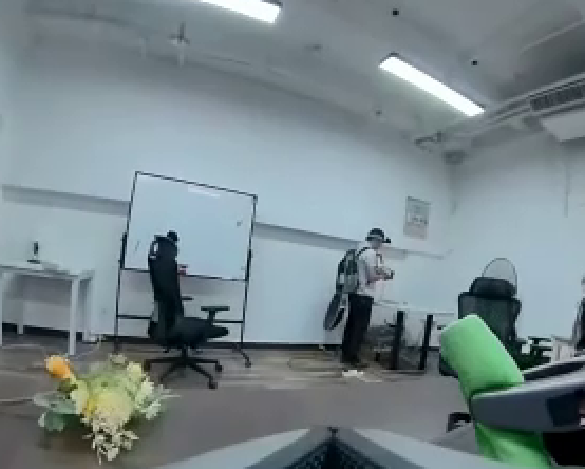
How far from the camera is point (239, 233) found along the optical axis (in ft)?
10.14

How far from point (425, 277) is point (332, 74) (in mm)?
2845

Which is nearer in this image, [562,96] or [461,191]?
[562,96]

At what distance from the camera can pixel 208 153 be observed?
3258 millimetres

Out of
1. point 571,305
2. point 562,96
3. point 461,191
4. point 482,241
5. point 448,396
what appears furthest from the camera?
point 461,191

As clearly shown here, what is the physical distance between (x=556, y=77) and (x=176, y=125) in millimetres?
3914

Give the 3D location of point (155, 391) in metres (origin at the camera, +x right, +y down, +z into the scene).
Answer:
(-0.236, 0.258, 0.478)

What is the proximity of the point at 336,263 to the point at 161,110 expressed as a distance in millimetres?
2541

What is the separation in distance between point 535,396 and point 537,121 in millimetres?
4198

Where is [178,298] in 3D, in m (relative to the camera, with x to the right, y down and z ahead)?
(-0.828, 0.451, 2.216)

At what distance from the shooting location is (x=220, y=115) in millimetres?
3305

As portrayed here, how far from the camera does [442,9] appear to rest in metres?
2.29

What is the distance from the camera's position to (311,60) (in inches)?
124.62

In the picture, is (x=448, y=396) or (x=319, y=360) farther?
(x=319, y=360)

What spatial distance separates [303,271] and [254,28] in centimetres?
254.9

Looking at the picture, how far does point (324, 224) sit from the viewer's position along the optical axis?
3.66 meters

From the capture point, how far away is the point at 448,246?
419.9 centimetres

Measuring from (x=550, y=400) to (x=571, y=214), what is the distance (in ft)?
12.36

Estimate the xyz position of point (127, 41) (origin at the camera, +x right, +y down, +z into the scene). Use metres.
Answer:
(-1.642, -1.936, 2.819)

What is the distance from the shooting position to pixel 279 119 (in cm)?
351.9

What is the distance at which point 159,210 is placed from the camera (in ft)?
9.27

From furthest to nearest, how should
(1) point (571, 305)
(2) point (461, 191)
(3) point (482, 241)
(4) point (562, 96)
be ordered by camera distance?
1. (2) point (461, 191)
2. (3) point (482, 241)
3. (1) point (571, 305)
4. (4) point (562, 96)

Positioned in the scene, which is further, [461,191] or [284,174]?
[461,191]
